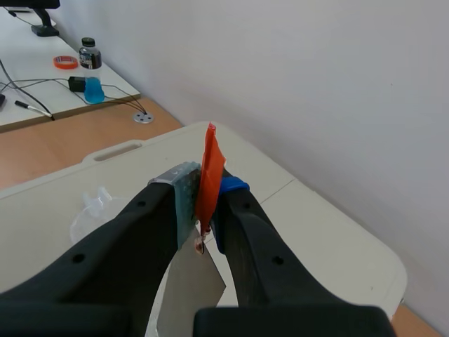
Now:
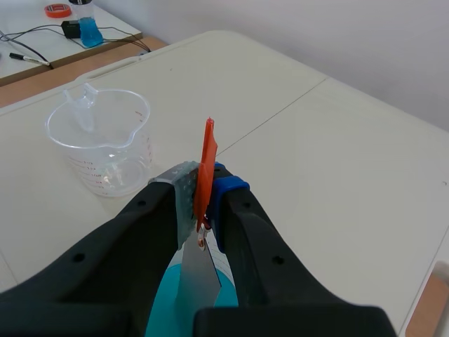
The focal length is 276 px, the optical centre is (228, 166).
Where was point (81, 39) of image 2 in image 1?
[84, 94]
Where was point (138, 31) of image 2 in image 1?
[137, 91]
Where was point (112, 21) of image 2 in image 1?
[115, 79]
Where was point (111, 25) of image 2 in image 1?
[114, 84]
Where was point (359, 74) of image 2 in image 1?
[322, 170]
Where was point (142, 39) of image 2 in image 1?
[139, 100]
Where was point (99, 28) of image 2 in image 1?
[102, 85]
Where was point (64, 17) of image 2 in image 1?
[71, 70]
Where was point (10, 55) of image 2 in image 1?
[16, 102]
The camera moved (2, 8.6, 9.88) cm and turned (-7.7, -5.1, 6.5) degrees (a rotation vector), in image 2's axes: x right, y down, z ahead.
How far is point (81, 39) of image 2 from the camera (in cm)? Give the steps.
Same point in image 1: (84, 94)
Lens distortion: small
With the camera's turn undone = (84, 94) rotated by (7.7, 5.1, -6.5) degrees = (100, 73)
Shift in y = 73 - 39 = 34 px
Pixels from centre = 73 - 166 = -93 px
Depth = (focal length * move down - pixels from centre * move ahead) / shift = (276 * 8.6 - (-93) * 9.88) / 34 = (2373.6 - (-918.84)) / 34 = 3292.44 / 34 = 96.8 cm
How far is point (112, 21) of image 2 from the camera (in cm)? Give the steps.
Same point in image 1: (115, 79)
Lens distortion: small
With the camera's turn undone = (115, 79) rotated by (7.7, 5.1, -6.5) degrees = (127, 53)
Shift in y = 53 - 21 = 32 px
Pixels from centre = 53 - 166 = -113 px
Depth = (focal length * move down - pixels from centre * move ahead) / shift = (276 * 8.6 - (-113) * 9.88) / 32 = (2373.6 - (-1116.44)) / 32 = 3490.04 / 32 = 109.1 cm
